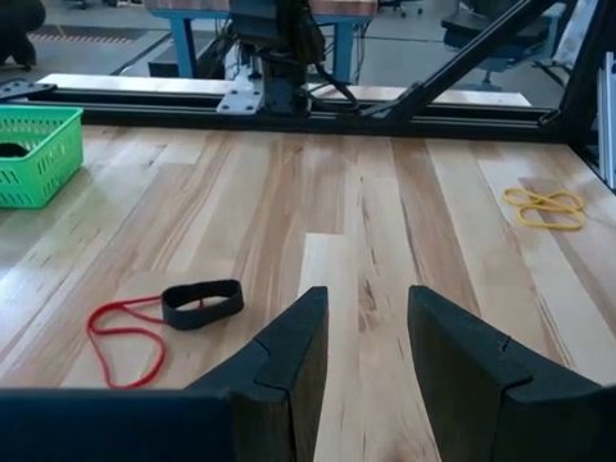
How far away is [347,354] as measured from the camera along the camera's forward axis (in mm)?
263

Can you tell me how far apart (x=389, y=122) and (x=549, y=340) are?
32.6 cm

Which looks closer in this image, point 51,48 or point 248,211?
point 248,211

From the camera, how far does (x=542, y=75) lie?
341.8 centimetres

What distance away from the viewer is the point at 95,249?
35.1cm

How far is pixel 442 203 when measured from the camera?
0.401m

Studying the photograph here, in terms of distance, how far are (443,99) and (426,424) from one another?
1.598 feet

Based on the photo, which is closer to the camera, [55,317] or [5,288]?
[55,317]

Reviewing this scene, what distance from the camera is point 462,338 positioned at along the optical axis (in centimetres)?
7.3

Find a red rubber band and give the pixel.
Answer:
(128, 345)

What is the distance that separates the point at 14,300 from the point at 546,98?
11.476ft

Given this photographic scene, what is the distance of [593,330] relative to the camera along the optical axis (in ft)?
0.897

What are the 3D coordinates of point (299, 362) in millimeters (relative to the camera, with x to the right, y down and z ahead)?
(-1, 21, 65)

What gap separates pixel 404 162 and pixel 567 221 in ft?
0.579

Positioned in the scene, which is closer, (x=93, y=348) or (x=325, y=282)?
(x=93, y=348)

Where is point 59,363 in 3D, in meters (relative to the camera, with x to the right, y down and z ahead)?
(-0.152, 0.082, 0.263)

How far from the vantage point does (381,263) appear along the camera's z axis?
1.087 feet

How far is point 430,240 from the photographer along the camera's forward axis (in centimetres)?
35.5
